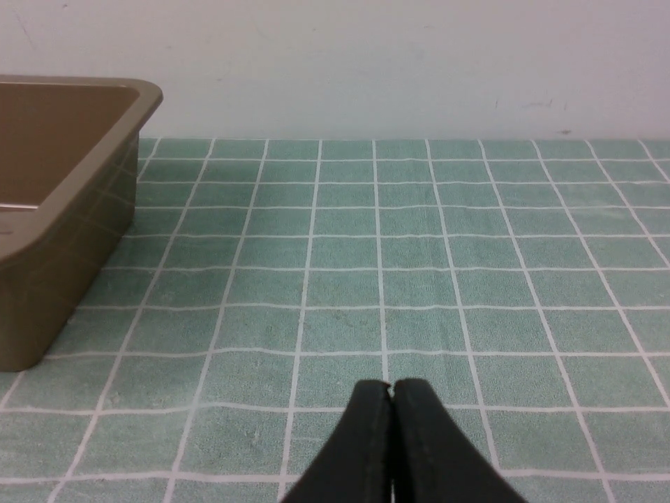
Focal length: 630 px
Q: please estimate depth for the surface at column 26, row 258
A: Its depth is about 0.295 meters.
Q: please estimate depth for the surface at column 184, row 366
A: Its depth is about 0.362 meters.
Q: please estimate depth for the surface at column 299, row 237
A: Its depth is about 0.473 meters.
